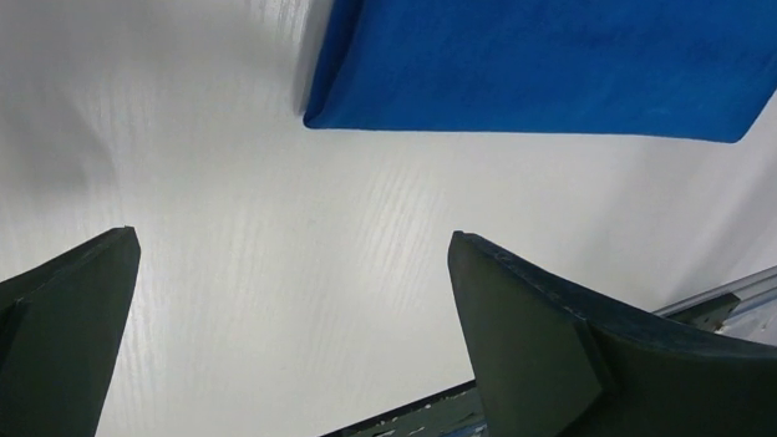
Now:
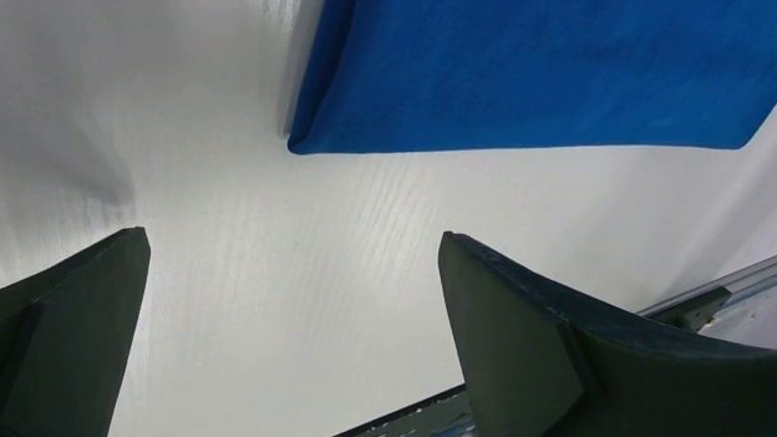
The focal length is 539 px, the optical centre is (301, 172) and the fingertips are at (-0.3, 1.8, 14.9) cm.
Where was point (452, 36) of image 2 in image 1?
[456, 19]
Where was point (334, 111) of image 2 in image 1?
[347, 87]
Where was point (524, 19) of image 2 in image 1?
[523, 4]
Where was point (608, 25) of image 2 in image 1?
[602, 12]
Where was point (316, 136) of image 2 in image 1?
[330, 111]
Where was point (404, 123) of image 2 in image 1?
[411, 102]
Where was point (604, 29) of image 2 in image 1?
[598, 16]
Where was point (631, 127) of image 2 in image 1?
[629, 115]
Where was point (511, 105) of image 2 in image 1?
[512, 90]
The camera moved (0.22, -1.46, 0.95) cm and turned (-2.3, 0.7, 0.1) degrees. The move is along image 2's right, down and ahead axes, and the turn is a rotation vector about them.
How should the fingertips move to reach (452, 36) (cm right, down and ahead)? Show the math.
Same point in image 1: (456, 19)
Lens distortion: small
Without the rotation = (456, 19) rotated by (2.3, -0.7, -0.1) degrees = (450, -4)
Shift in y = -4 - 36 = -40 px
Pixels from centre = -4 - 172 = -176 px
Depth = (focal length * move down - pixels from centre * move ahead) / shift = (539 * (-1.46) - (-176) * 0.95) / (-40) = (-786.94 - (-167.2)) / (-40) = -619.74 / (-40) = 15.5 cm
Right of the camera = (x - centre x) * depth / focal length = (452 - 301) * 15.5 / 539 = 4.3 cm
Down from the camera = (y - centre y) * depth / focal length = (36 - 172) * 15.5 / 539 = -3.9 cm
Offset = (right, down, depth) - fingertips = (4.3, -3.9, 15.5) - (-0.3, 1.8, 14.9) = (4.6, -5.7, 0.6) cm
If I closed now, would that point be between the fingertips? no
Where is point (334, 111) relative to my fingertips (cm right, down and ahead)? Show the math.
Same point in image 1: (347, 87)
Lens distortion: small
Without the rotation = (347, 87) rotated by (2.3, -0.7, -0.1) degrees = (341, 65)
Shift in y = 65 - 111 = -46 px
Pixels from centre = 65 - 172 = -107 px
Depth = (focal length * move down - pixels from centre * move ahead) / shift = (539 * (-1.46) - (-107) * 0.95) / (-46) = (-786.94 - (-101.65)) / (-46) = -685.29 / (-46) = 14.9 cm
Right of the camera = (x - centre x) * depth / focal length = (334 - 301) * 14.9 / 539 = 0.9 cm
Down from the camera = (y - centre y) * depth / focal length = (111 - 172) * 14.9 / 539 = -1.7 cm
Offset = (right, down, depth) - fingertips = (0.9, -1.7, 14.9) - (-0.3, 1.8, 14.9) = (1.2, -3.5, 0.0) cm
If I closed now, would that point be between the fingertips? no
